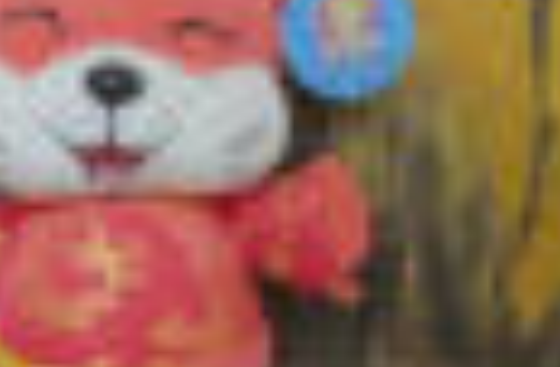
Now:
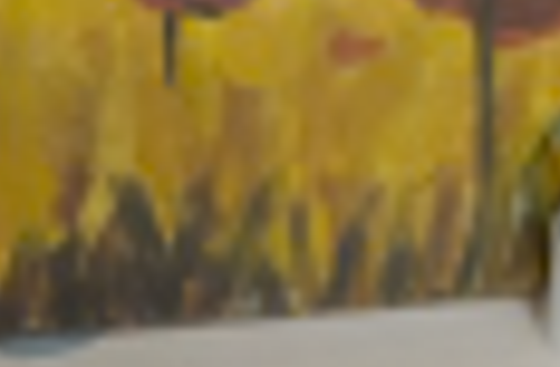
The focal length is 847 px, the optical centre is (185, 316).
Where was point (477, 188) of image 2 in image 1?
out of view
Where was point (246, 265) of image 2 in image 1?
out of view
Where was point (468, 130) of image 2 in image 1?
out of view
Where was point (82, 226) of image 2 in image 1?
out of view
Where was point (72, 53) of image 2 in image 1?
out of view
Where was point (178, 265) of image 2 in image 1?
out of view
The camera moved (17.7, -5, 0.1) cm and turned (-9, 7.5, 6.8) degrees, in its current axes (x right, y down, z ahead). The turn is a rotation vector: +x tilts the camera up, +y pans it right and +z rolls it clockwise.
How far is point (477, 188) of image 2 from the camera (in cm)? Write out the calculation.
Match in image 1: out of view, so can't triangulate
Depth by eye ≈ 35.4 cm
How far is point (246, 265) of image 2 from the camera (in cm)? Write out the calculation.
Match in image 1: out of view, so can't triangulate
Depth by eye ≈ 36.3 cm
